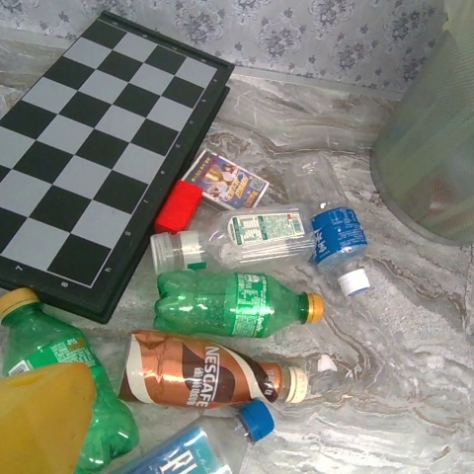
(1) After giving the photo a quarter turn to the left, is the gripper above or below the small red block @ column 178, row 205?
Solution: above
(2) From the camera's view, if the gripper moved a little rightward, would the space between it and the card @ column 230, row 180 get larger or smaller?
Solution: larger
